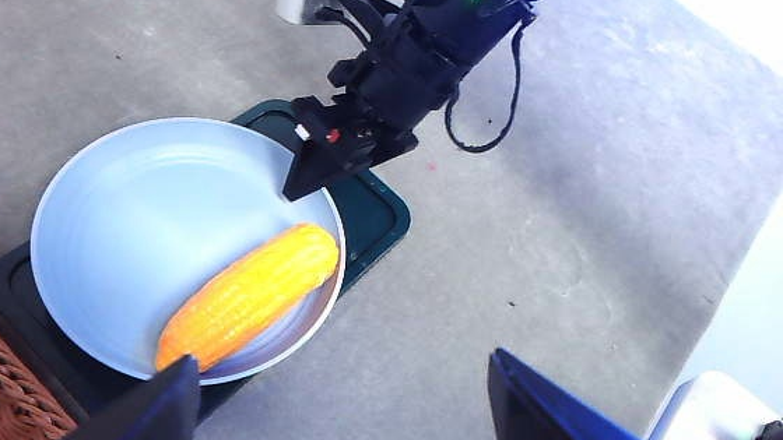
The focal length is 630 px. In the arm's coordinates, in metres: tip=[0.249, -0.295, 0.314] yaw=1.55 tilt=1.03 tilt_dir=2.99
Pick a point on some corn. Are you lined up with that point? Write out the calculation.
Corn: at (249, 296)
Where the gripper would land if it went straight down: below the picture
Error right in the picture ≈ -0.014 m
Error up in the picture ≈ 0.153 m
Picture right, in the arm's axes = (cos(yaw), sin(yaw)) = (cos(1.55), sin(1.55)) = (0.021, 1.000)
Picture up, in the arm's axes = (-sin(yaw), cos(yaw)) = (-1.000, 0.021)
Move = error right × picture right + error up × picture up = -0.014 × (0.021, 1.000) + 0.153 × (-1.000, 0.021) = (-0.153, -0.011) m
New position = tip + move = (0.249, -0.295) + (-0.153, -0.011) = (0.096, -0.306) m
Distance to move = √((-0.153)² + (-0.011)²) = 0.153 m
Lined up (within 0.02 m)? 0.153 ≥ 0.02, so no
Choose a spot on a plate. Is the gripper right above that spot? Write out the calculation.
Plate: at (126, 231)
Where the gripper would land if it went straight down: below the picture
Error right in the picture ≈ -0.102 m
Error up in the picture ≈ 0.215 m
Picture right, in the arm's axes = (cos(yaw), sin(yaw)) = (cos(1.55), sin(1.55)) = (0.021, 1.000)
Picture up, in the arm's axes = (-sin(yaw), cos(yaw)) = (-1.000, 0.021)
Move = error right × picture right + error up × picture up = -0.102 × (0.021, 1.000) + 0.215 × (-1.000, 0.021) = (-0.217, -0.097) m
New position = tip + move = (0.249, -0.295) + (-0.217, -0.097) = (0.032, -0.392) m
Distance to move = √((-0.217)² + (-0.097)²) = 0.238 m
Lined up (within 0.02 m)? 0.238 ≥ 0.02, so no
